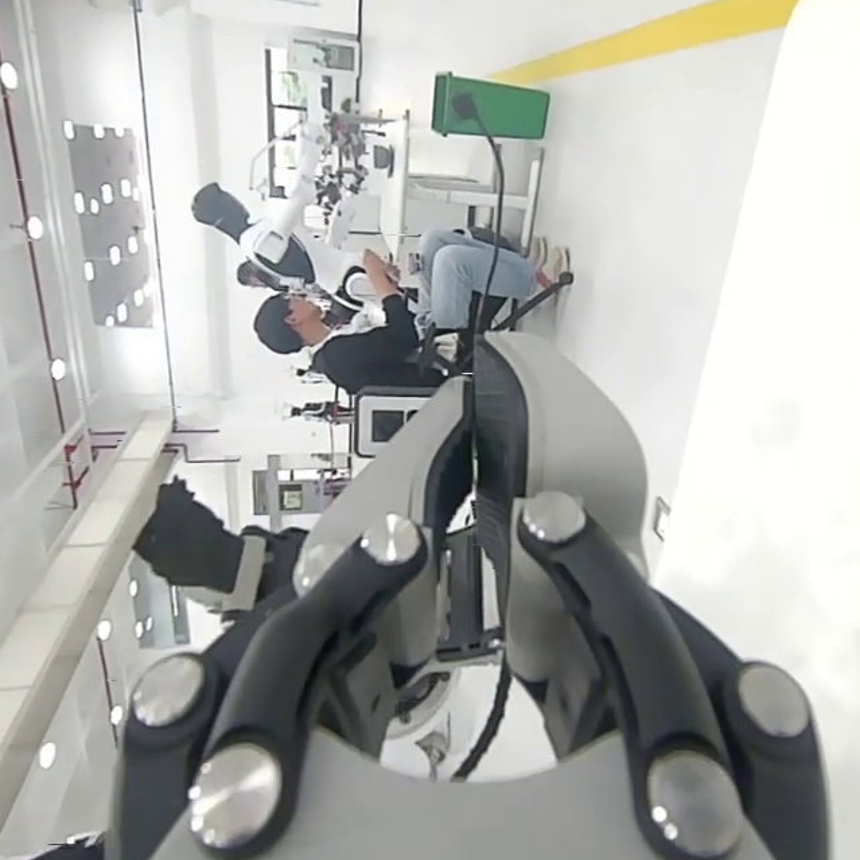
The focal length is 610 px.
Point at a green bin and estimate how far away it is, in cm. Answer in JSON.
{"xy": [510, 109], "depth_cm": 251.2}
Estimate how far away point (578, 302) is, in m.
2.257
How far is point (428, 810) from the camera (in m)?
0.059
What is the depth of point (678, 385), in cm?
163.5
